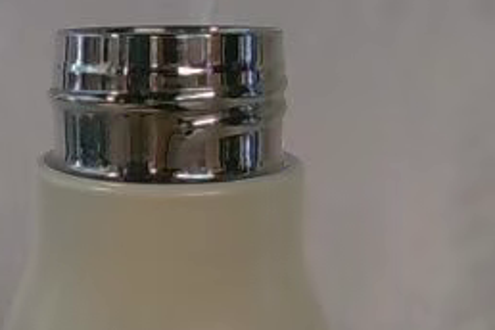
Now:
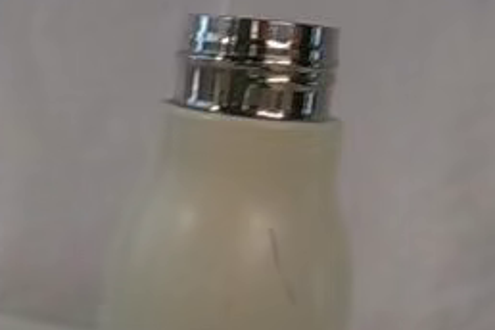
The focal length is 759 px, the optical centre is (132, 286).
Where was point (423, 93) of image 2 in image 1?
[426, 108]
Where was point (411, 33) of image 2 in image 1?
[411, 42]
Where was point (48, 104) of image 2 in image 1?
[13, 133]
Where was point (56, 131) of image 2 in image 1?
[22, 162]
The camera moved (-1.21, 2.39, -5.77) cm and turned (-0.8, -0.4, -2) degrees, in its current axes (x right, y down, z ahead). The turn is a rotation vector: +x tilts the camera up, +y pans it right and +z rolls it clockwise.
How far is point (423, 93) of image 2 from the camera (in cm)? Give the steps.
Match in image 1: (426, 108)
Lens distortion: small
Without the rotation = (426, 108) rotated by (0.8, 0.4, 2) degrees = (439, 107)
Shift in x = 439 - 423 = 16 px
Pixels from centre = 439 - 132 = 307 px
Depth = (focal length × move right - pixels from centre × move ahead) / shift = (759 × (-1.21) - 307 × (-5.77)) / 16 = (-918.39 - (-1771.39)) / 16 = 853 / 16 = 53.3 cm
